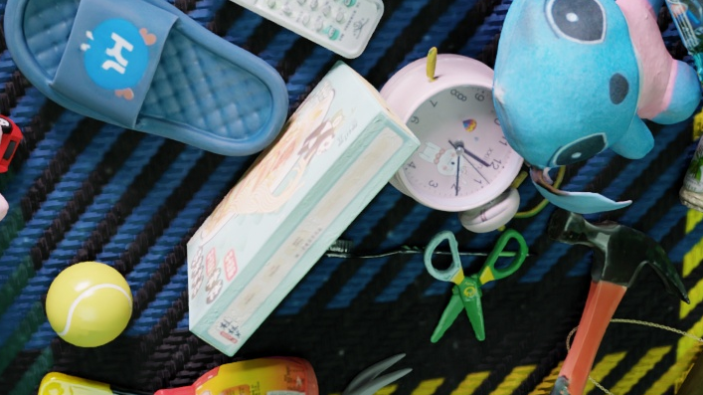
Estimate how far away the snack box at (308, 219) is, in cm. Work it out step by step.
Edge pixels: (385, 102), (189, 329)
Physical span ≈ 21.4 cm
Span in pixels = √((385 − 189)² + (329 − 102)²) = 300 px
Focal length ≈ 910 px
Depth = focal length × physical span ÷ span in pixels = 910 × 21.4 ÷ 300 = 64.9 cm
